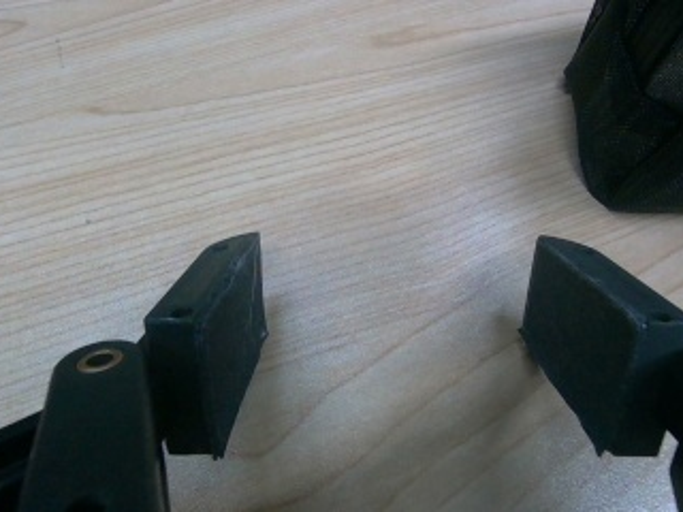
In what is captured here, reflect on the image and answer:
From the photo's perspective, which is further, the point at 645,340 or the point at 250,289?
the point at 250,289

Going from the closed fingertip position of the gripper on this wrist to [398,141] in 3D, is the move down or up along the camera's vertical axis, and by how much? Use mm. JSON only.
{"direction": "up", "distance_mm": 41}

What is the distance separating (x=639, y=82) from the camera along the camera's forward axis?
99 mm

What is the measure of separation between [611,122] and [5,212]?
15.7cm

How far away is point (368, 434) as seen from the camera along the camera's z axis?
9.8 centimetres

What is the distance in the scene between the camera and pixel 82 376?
59 mm

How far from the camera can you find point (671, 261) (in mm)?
115

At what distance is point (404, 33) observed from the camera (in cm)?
15.7

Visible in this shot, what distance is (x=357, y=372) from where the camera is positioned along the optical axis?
10.4cm

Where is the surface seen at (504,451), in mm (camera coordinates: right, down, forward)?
(34, 41, 95)

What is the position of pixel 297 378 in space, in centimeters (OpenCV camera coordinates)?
(-1.0, 2.7, 10.4)

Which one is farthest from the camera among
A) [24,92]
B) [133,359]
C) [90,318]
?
[24,92]

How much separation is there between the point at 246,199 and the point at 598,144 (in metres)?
0.093

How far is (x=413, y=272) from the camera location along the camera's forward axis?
0.378 ft

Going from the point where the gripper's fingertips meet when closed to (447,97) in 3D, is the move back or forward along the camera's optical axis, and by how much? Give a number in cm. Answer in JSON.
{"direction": "forward", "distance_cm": 2.9}

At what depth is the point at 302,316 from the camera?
0.362 ft

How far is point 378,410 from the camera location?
0.100 metres

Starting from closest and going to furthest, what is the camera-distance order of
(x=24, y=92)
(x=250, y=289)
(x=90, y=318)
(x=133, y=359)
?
(x=133, y=359), (x=250, y=289), (x=90, y=318), (x=24, y=92)

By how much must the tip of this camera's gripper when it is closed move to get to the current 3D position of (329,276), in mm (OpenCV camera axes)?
(-16, -3, 2)

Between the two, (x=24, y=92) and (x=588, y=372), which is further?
(x=24, y=92)

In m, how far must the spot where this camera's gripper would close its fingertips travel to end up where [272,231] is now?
0.035

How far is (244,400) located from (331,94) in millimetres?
93

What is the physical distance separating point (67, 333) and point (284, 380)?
2.06 inches

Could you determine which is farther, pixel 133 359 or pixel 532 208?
pixel 532 208

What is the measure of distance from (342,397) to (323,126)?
0.078 meters

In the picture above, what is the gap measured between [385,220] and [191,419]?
0.073 metres

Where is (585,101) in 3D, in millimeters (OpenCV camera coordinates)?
(67, -42, 124)
